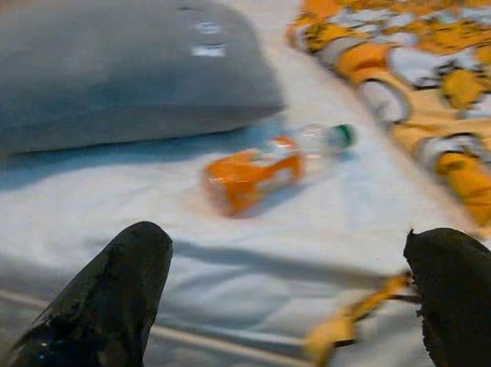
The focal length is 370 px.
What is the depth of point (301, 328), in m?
0.345
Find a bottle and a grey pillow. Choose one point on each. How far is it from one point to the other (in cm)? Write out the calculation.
Bottle: at (241, 179), depth ≈ 36.1 cm
Grey pillow: at (74, 74), depth ≈ 38.6 cm
Gap in the image plane ≈ 20.9 cm
Depth gap = 38.6 − 36.1 = 2.5 cm
Distance = √(gap in the image plane² + depth gap²) = √(20.9² + 2.5²) = 21.0 cm
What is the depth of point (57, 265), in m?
0.386
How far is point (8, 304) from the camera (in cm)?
45.0
